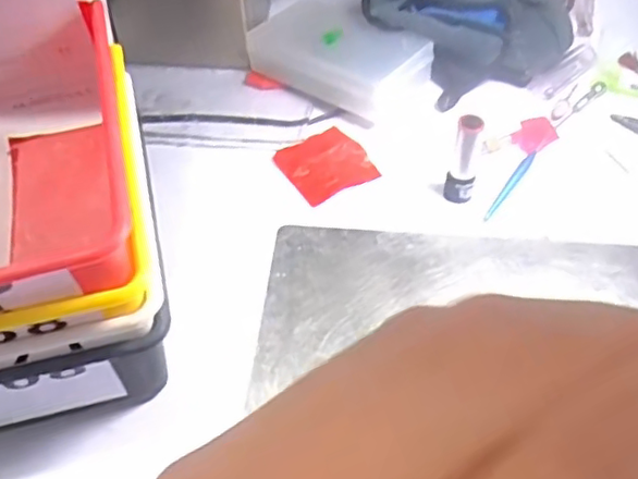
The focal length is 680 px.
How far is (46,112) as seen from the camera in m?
0.376

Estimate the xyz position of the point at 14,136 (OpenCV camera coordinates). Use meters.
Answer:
(-0.164, -0.056, 0.368)

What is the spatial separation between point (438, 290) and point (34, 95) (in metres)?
0.248

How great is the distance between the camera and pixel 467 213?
1.389 ft

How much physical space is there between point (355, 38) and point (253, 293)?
203 mm

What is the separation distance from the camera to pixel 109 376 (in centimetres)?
31.3

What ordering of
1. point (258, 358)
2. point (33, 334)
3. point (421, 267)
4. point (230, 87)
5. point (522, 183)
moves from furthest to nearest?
1. point (230, 87)
2. point (522, 183)
3. point (421, 267)
4. point (258, 358)
5. point (33, 334)

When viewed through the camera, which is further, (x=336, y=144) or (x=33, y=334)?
(x=336, y=144)

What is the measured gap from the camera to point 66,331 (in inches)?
10.87

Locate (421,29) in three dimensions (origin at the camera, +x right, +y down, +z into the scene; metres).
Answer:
(0.071, -0.145, 0.472)

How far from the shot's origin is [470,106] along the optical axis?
0.493 meters

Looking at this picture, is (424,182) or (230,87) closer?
(424,182)

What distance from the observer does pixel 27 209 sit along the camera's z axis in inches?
13.30

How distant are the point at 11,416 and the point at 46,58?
0.609 feet

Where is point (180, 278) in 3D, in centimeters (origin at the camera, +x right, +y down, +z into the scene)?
(-8.0, 2.2, 39.4)

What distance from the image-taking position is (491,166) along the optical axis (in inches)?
17.73

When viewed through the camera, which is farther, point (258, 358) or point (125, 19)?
point (125, 19)

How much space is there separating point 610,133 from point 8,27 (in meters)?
0.380

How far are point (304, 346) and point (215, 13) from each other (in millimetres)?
311

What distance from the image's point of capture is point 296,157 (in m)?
0.453

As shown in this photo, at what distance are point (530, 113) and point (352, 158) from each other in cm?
13.7

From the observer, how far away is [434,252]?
402 millimetres

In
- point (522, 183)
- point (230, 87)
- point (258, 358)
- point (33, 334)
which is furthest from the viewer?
point (230, 87)
